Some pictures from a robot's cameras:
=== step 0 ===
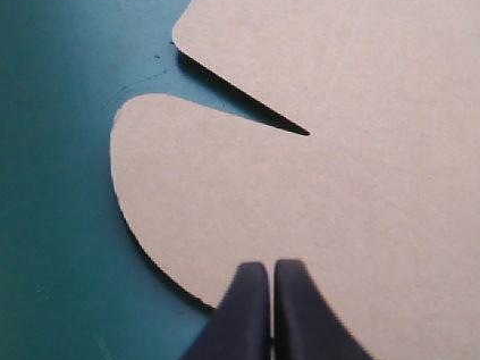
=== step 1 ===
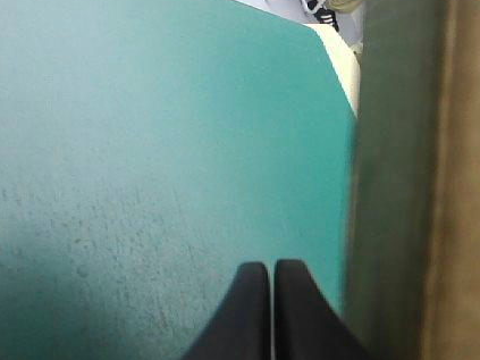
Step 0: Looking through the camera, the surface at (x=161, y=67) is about 27.7cm away.
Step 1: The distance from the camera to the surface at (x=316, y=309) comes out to 9.4cm.
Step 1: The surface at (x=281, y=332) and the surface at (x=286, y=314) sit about 0.4cm from each other.
